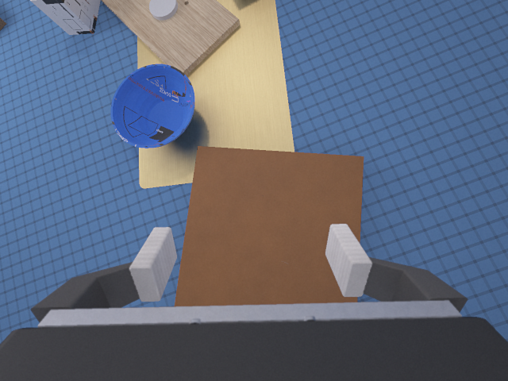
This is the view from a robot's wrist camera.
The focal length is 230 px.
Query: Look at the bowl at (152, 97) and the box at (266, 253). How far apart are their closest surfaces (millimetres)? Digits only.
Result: 24
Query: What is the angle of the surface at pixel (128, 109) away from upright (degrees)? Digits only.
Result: 39
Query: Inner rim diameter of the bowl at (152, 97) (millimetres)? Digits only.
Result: 112
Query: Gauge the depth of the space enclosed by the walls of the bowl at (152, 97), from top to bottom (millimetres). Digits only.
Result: 36
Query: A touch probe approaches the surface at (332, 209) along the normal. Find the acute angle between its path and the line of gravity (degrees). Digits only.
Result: 0
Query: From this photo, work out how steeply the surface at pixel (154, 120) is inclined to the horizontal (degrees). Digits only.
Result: 0
